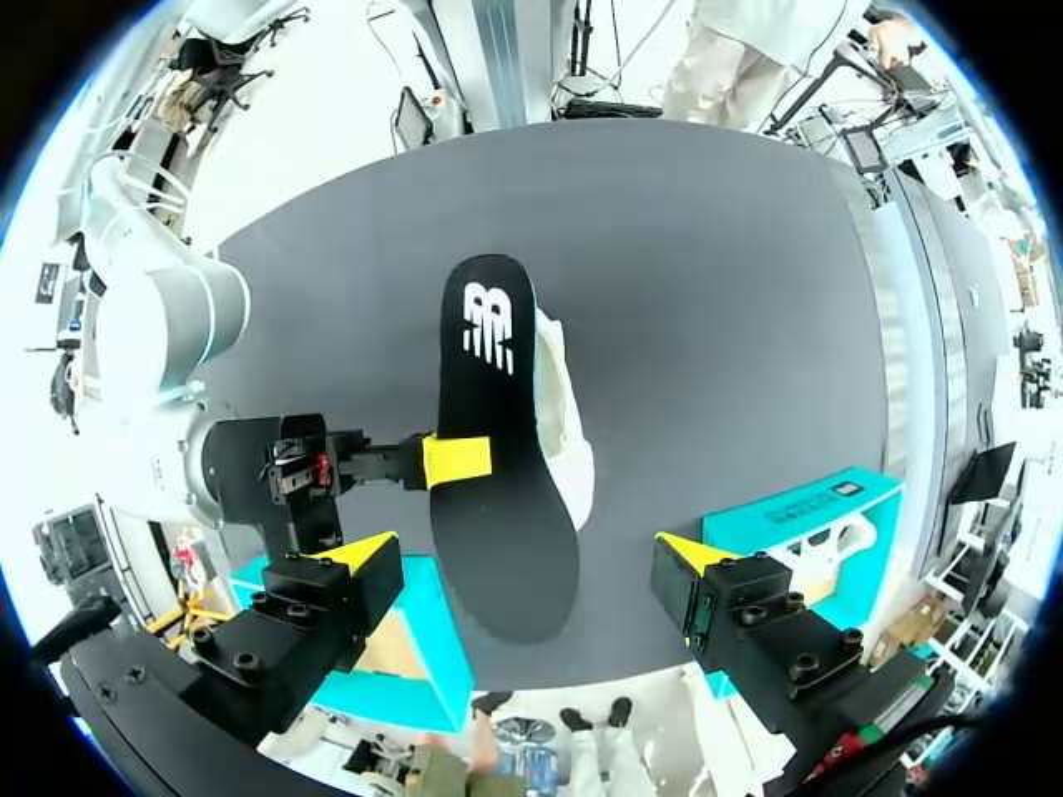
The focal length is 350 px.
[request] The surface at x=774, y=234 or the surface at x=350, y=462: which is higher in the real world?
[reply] The surface at x=350, y=462.
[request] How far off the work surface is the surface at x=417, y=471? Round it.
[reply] 0.30 metres.
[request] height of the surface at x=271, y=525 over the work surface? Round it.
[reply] 0.32 metres.
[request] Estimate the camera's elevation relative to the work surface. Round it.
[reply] 0.47 metres.
